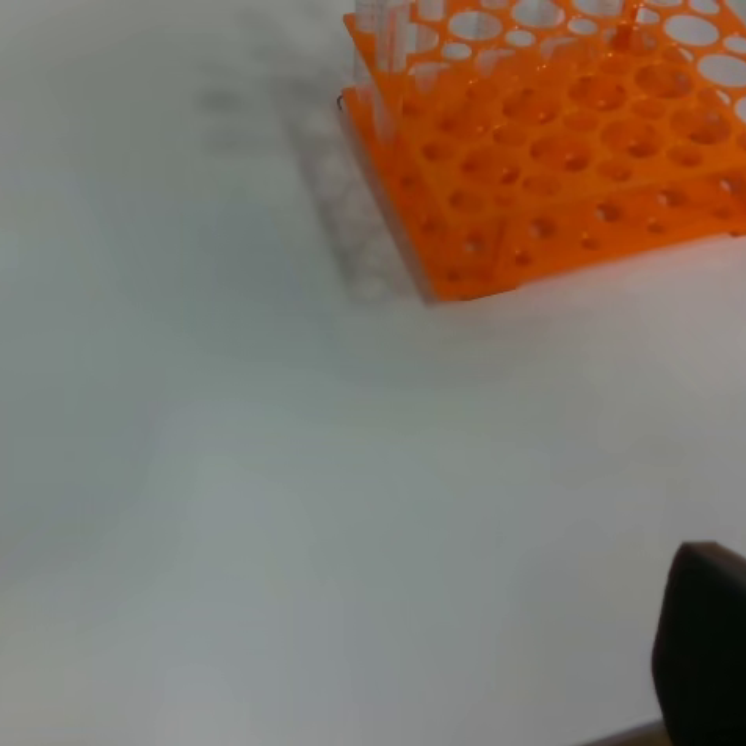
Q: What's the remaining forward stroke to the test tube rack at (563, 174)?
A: About 30.8 cm
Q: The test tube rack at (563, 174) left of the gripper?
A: No
